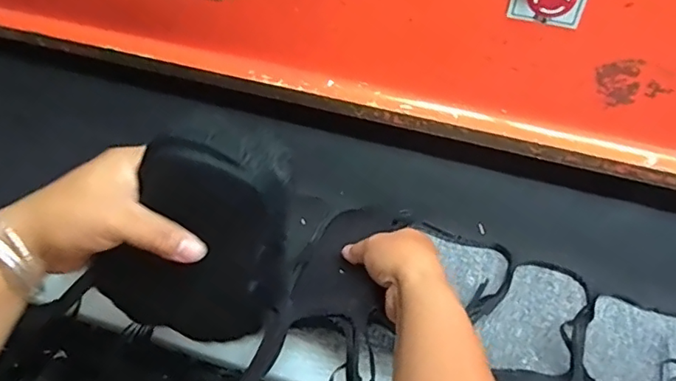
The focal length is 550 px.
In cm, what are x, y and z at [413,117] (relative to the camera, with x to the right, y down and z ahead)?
(8.3, -8.0, 60.6)

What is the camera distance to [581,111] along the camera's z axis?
553mm

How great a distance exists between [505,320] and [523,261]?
2.60 inches

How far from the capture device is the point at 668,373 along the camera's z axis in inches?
19.63

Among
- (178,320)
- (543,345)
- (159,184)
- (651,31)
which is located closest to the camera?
(159,184)

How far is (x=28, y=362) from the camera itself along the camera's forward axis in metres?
0.517

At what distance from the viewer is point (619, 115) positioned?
0.542 meters

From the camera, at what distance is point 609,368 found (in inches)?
19.92

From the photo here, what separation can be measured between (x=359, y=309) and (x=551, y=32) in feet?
1.000

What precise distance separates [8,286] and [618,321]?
0.515 metres

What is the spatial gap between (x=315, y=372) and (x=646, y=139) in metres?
0.395

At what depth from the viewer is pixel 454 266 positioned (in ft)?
1.866

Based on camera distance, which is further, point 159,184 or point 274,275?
point 274,275

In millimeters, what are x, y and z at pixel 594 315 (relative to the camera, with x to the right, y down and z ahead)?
(248, 121, 534)

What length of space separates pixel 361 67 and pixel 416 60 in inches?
2.45

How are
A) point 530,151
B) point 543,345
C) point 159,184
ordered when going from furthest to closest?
point 530,151 > point 543,345 > point 159,184

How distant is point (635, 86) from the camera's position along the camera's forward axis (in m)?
0.509

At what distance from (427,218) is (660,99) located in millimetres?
245

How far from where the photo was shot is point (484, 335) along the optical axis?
0.528 metres

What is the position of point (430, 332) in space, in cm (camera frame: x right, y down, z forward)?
(6.4, 9.7, 37.9)

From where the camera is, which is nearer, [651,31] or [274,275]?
[274,275]

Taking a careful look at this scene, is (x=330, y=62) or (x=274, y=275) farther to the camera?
(x=330, y=62)

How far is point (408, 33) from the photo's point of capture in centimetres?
55.2
